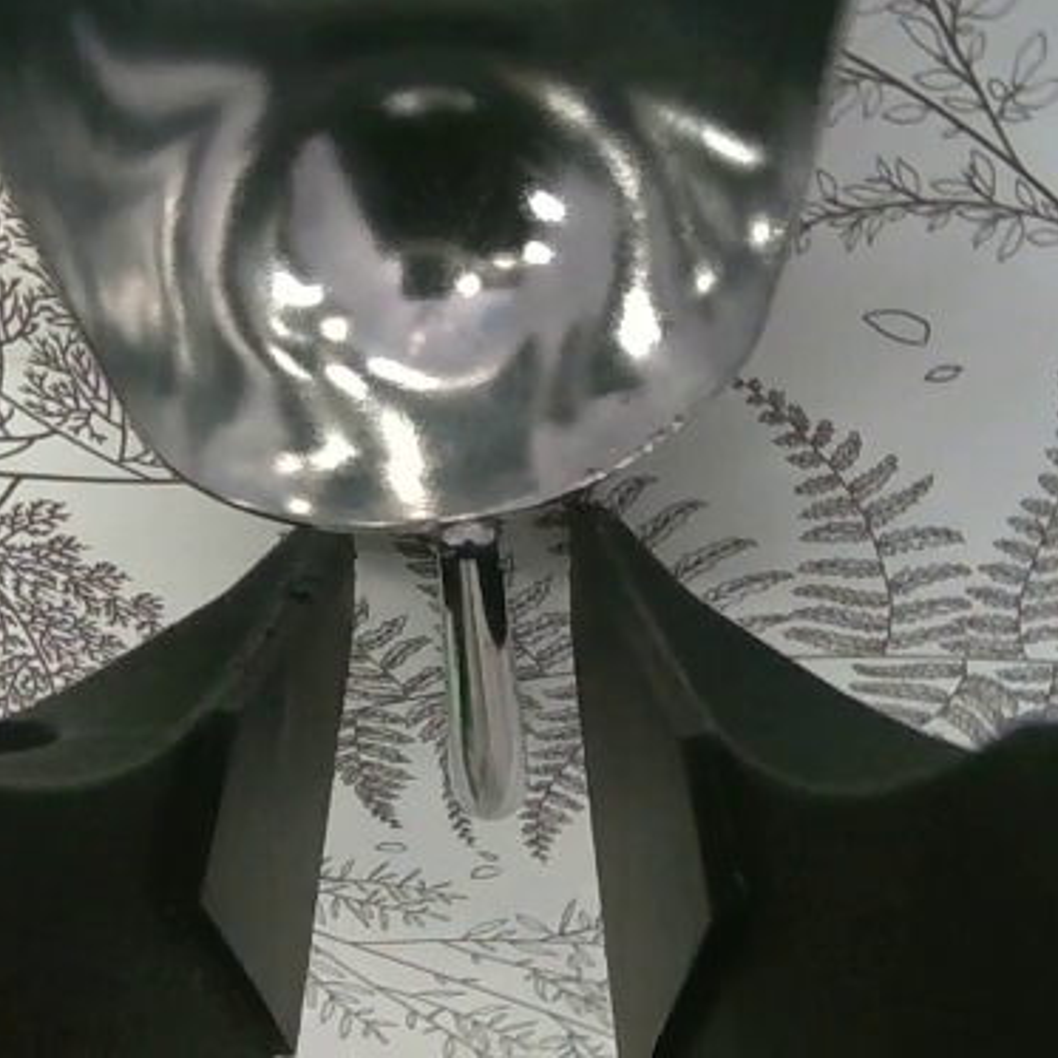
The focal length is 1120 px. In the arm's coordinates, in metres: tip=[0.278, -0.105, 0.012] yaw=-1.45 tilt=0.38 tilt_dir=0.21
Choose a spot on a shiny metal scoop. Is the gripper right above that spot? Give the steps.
Shiny metal scoop: pixel (387, 29)
Where the gripper would land: (461, 533)
Error right in the picture ≈ -0.007 m
Error up in the picture ≈ 0.068 m
Picture right, in the arm's axes = (cos(yaw), sin(yaw)) = (cos(-1.45), sin(-1.45)) = (0.121, -0.993)
Picture up, in the arm's axes = (-sin(yaw), cos(yaw)) = (0.993, 0.121)
Move = error right × picture right + error up × picture up = -0.007 × (0.121, -0.993) + 0.068 × (0.993, 0.121) = (0.067, 0.015) m
Goal = tip + move = (0.278, -0.105) + (0.067, 0.015) = (0.345, -0.090) m
Distance to move = √(0.067² + 0.015²) = 0.069 m
Lined up (within 0.02 m)? 0.069 ≥ 0.02, so no
